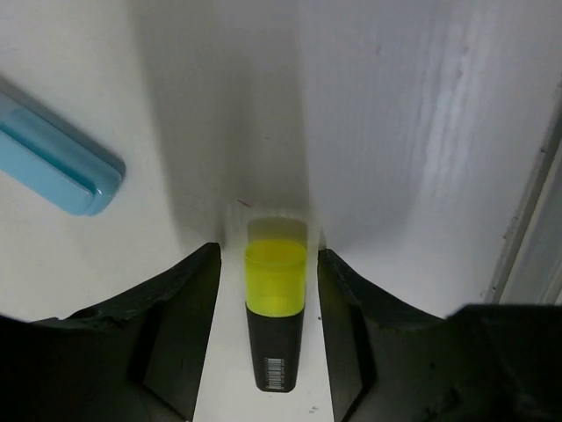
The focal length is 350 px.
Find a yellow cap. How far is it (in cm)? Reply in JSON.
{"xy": [276, 263], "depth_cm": 14.1}
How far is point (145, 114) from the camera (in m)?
0.12
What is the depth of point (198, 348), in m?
0.11
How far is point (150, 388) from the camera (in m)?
0.07
